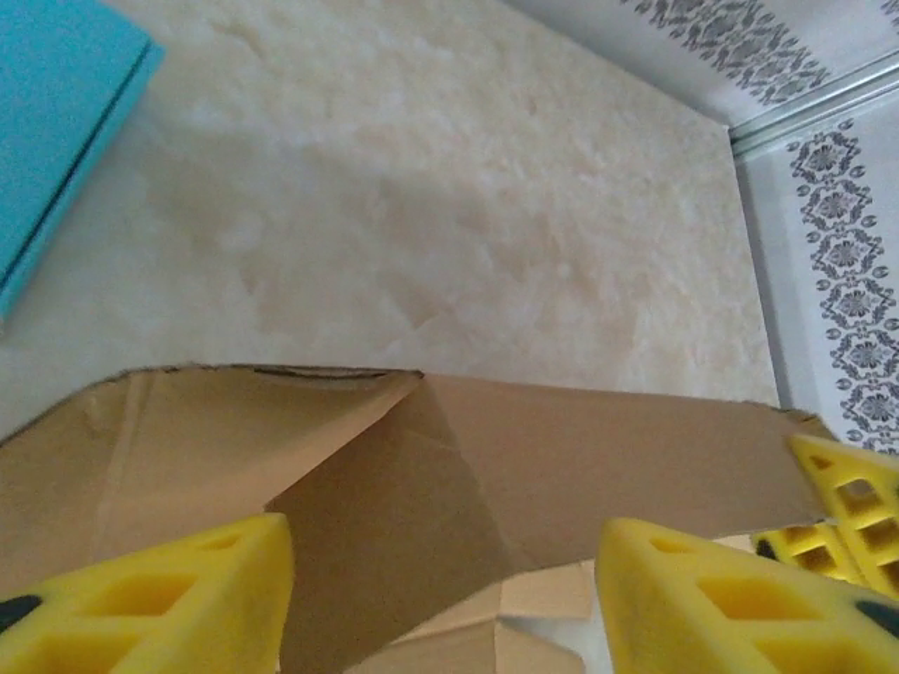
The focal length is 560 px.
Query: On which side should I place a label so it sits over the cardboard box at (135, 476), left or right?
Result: left
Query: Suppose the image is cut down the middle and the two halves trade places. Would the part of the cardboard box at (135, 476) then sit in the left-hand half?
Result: no
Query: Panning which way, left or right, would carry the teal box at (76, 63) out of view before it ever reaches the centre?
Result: right
